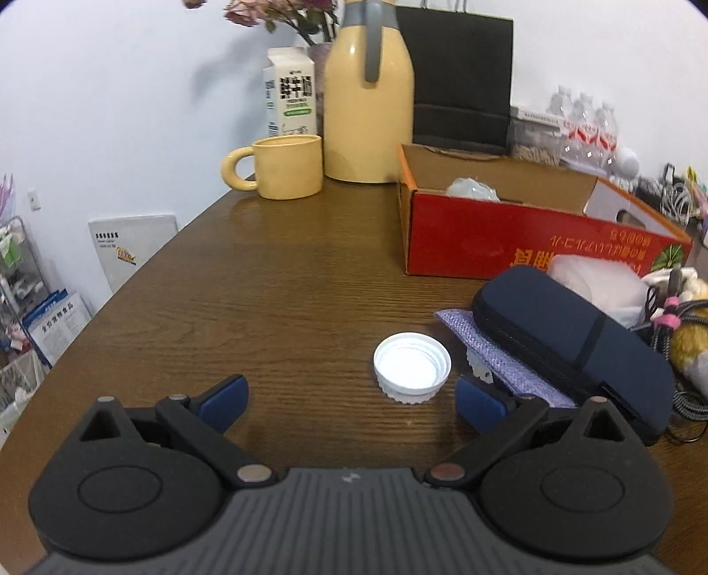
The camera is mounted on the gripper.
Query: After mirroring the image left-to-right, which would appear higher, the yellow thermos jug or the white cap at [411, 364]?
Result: The yellow thermos jug
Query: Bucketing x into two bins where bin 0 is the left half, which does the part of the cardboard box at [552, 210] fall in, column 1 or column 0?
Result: Column 1
